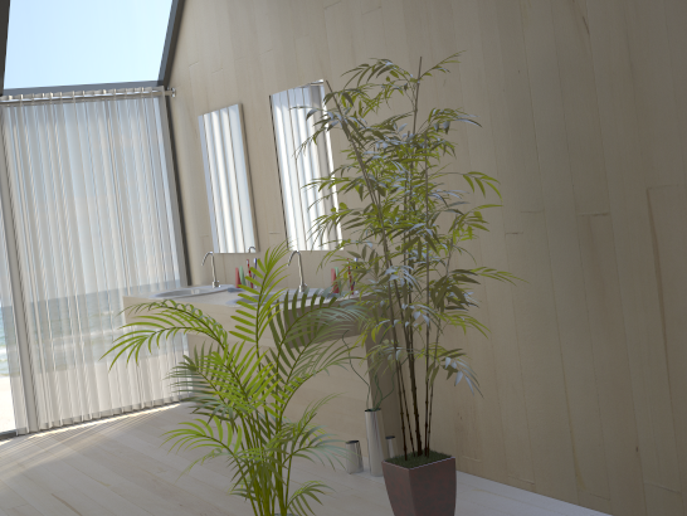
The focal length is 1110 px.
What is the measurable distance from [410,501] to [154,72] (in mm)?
14032

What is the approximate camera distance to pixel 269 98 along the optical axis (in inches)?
241

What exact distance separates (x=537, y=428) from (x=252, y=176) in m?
2.71

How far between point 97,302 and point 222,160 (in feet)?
4.13

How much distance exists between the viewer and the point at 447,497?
409 centimetres

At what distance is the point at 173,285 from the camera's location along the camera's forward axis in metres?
7.41

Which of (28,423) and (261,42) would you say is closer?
(261,42)

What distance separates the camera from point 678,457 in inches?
146

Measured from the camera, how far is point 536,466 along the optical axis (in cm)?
442

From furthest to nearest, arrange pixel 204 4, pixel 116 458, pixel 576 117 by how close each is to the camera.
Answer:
pixel 204 4
pixel 116 458
pixel 576 117

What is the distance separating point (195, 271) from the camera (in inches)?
295

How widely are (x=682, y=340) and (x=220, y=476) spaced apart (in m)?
2.56

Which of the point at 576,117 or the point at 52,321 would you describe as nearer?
the point at 576,117

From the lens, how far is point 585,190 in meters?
3.92

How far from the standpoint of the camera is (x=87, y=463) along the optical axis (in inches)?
238

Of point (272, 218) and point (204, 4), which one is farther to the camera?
point (204, 4)

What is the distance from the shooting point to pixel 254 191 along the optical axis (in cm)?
647

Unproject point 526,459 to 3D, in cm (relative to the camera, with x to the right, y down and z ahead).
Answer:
(73, 80, 447)

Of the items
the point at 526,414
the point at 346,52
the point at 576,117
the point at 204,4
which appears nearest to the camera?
the point at 576,117

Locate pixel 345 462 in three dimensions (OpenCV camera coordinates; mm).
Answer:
(11, 963, 5340)

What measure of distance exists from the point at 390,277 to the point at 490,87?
3.43 ft

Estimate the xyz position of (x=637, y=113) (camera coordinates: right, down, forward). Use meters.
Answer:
(0.98, -0.48, 3.64)

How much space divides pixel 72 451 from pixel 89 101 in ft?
7.29
